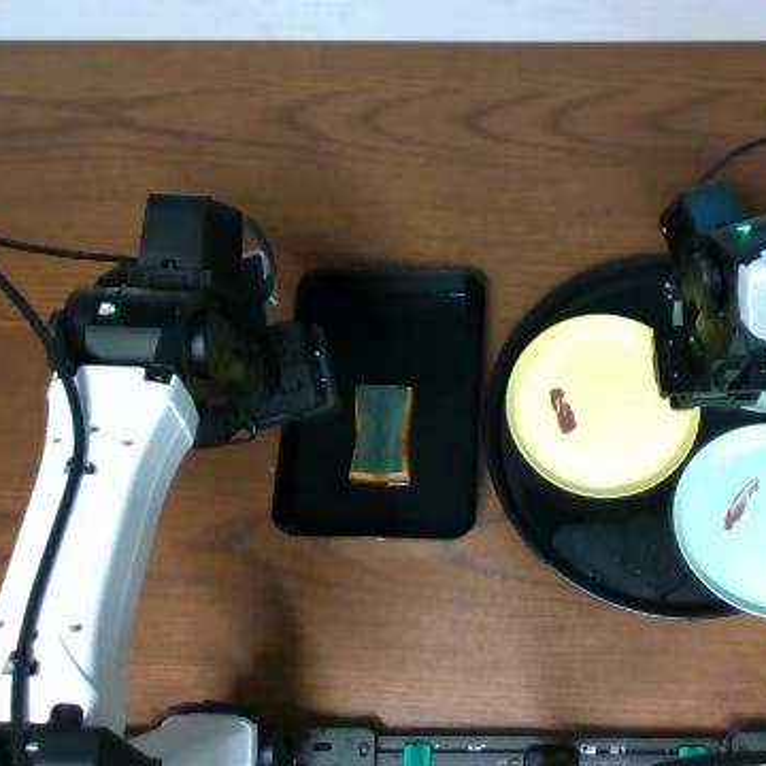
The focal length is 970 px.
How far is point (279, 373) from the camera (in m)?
0.692
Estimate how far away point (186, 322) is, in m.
0.515
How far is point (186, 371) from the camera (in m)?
0.517
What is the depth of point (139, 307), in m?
0.522
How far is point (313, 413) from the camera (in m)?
0.706
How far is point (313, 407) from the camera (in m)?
0.688
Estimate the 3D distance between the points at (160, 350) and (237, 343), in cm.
12.7
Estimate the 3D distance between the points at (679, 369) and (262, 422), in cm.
35.3
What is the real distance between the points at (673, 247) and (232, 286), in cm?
35.5
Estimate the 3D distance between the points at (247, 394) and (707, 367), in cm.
37.0
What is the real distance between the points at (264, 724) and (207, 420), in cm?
22.4
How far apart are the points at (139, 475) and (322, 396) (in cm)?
23.7
